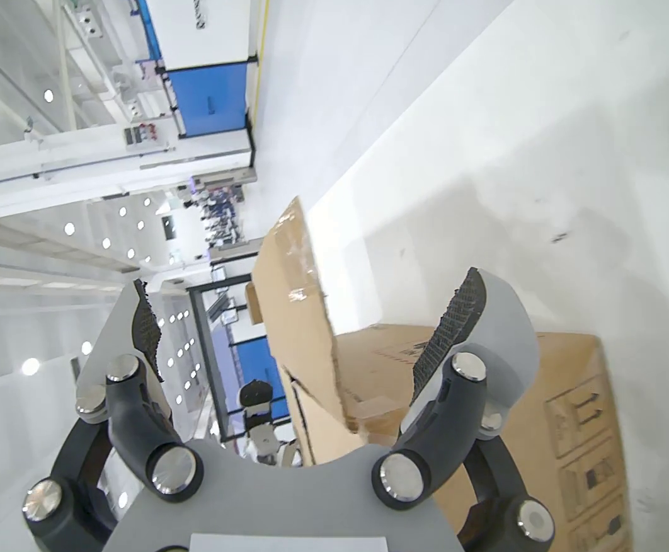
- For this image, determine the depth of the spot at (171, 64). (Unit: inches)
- about 116.0in
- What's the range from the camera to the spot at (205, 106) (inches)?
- about 147.6in
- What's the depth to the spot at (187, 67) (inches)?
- about 119.6in
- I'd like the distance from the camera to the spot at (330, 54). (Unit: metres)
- about 1.636m
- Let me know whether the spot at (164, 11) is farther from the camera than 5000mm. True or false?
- false
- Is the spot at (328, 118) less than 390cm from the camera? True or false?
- true
